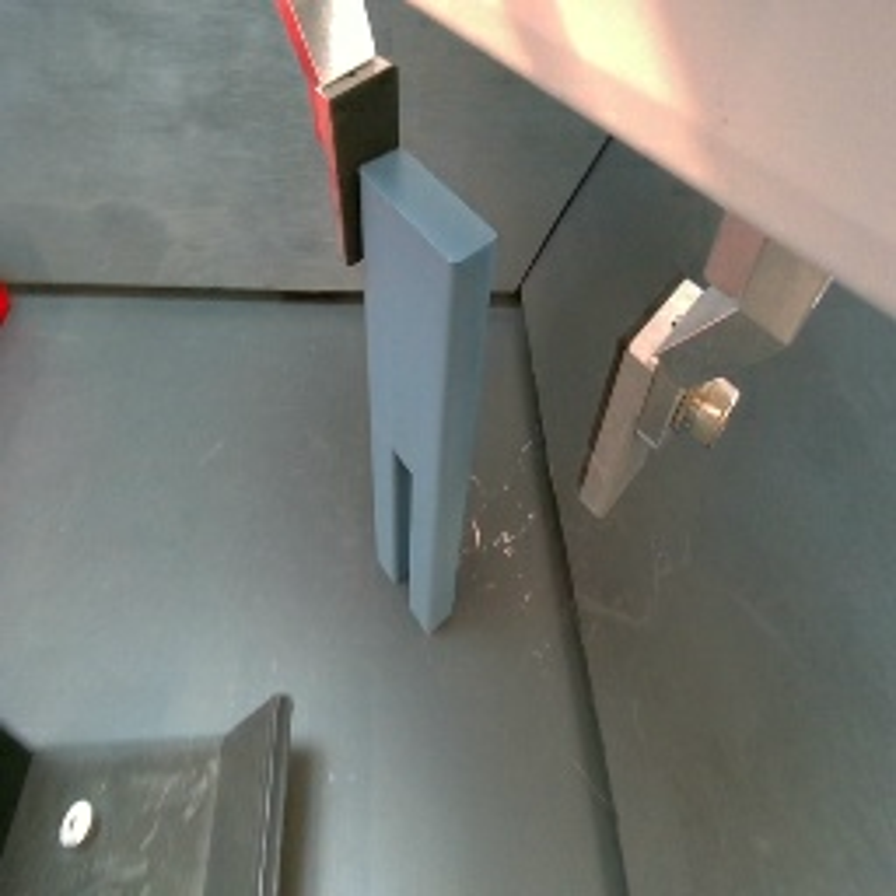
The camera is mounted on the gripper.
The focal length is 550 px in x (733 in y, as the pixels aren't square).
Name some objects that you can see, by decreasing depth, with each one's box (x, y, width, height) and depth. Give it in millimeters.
1. black metal bracket: [0, 696, 290, 200]; 196 mm
2. blue rectangular block: [360, 150, 137, 480]; 136 mm

